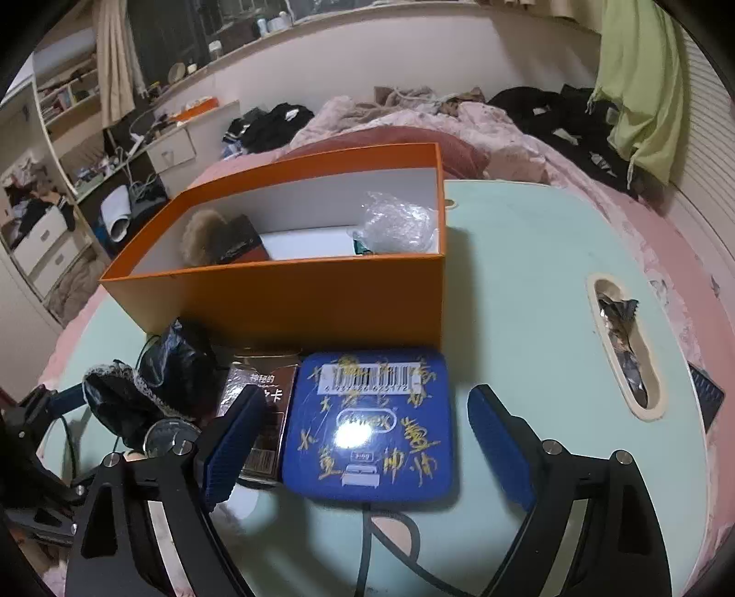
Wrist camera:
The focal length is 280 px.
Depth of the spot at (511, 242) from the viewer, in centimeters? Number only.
20.8
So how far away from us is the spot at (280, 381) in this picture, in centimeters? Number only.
12.9
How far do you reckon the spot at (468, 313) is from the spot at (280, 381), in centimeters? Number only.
11.6
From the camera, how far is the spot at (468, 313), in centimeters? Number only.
17.1
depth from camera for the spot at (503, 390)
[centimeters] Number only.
13.6
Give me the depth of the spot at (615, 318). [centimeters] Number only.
14.5
